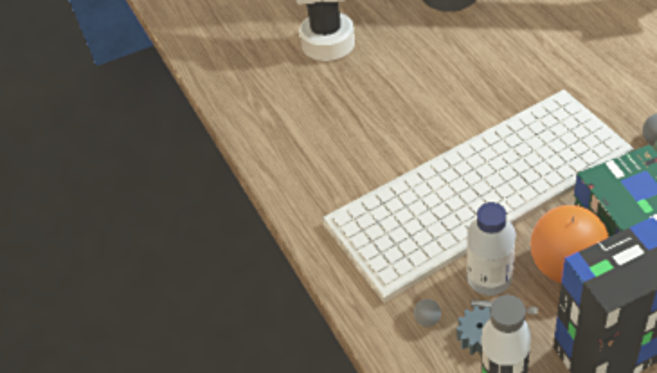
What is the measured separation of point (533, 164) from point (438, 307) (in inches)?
8.89

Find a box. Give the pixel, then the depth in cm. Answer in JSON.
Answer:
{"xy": [621, 305], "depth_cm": 70.1}

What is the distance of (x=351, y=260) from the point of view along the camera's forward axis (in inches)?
37.36

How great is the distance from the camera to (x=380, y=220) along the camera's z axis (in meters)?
0.968

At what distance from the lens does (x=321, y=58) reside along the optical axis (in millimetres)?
1171

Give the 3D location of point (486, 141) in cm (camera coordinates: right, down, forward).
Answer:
(19.0, -5.3, 102.3)

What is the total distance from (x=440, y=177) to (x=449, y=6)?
1.073ft

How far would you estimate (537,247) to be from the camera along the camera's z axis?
870mm

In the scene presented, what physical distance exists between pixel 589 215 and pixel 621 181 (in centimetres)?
7.1

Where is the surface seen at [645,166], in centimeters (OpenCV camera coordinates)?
(34.9, -2.0, 91.1)

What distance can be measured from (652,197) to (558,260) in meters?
0.133

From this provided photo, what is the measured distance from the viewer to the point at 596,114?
1.054m

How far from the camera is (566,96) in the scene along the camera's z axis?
1.057 m

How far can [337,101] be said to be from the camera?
112.3 centimetres

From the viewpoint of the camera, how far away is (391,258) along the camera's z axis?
929 mm
